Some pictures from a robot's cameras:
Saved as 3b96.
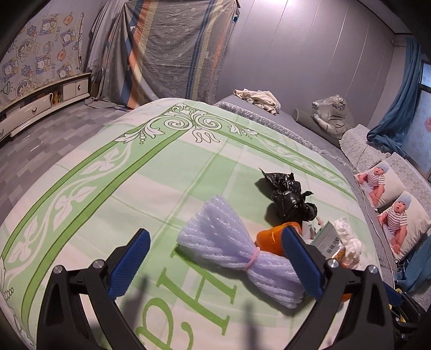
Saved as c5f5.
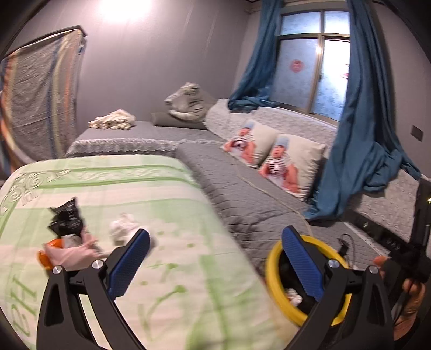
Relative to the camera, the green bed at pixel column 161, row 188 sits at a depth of 433 mm.
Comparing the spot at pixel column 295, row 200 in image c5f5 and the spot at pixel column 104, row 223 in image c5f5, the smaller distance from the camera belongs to the spot at pixel column 104, row 223 in image c5f5.
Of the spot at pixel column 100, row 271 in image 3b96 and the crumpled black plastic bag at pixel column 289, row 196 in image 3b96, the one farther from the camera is the crumpled black plastic bag at pixel column 289, row 196 in image 3b96.
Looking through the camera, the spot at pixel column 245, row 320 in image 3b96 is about 119 mm away.
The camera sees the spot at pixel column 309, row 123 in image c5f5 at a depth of 1096 mm.
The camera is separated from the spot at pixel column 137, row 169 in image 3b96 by 231 mm.
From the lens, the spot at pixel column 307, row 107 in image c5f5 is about 1463 mm away.
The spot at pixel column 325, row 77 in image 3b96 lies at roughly 1480 mm from the camera.
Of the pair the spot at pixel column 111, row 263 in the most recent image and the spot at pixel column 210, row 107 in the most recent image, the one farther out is the spot at pixel column 210, row 107 in the most recent image.
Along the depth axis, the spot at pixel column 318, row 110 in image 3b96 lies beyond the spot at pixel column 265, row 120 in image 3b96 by 404 mm.
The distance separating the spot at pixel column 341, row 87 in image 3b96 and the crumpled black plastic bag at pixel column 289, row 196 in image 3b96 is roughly 2404 mm.
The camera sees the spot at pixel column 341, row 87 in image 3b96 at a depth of 1463 mm.
